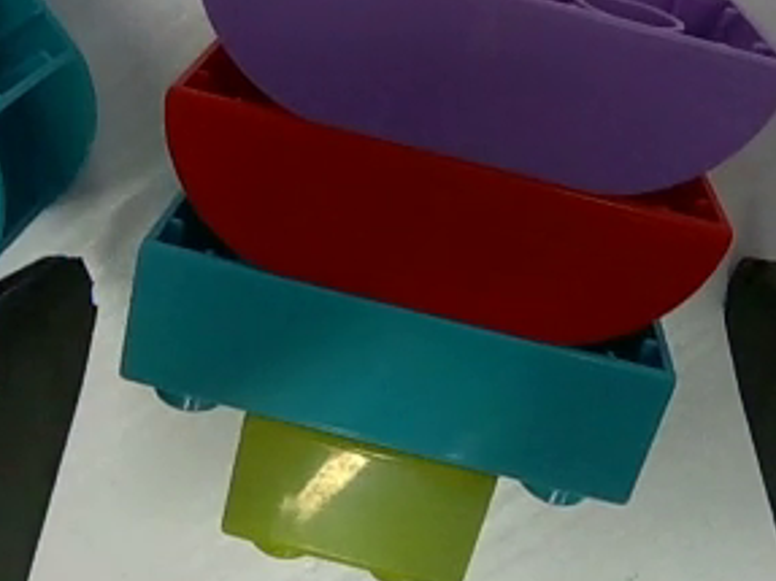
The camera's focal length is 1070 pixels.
Query: Estimate the distance between the camera and the lime green lego at pixel (398,517). In mm, please. No need to be exact.
Result: about 129mm
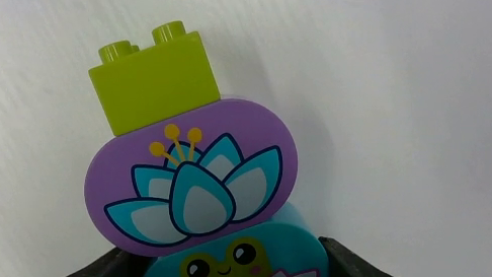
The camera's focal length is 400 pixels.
Query: Estimate the distance between the camera and the square lime brick at pixel (154,84). In mm, please. No need to be exact.
Result: about 105mm
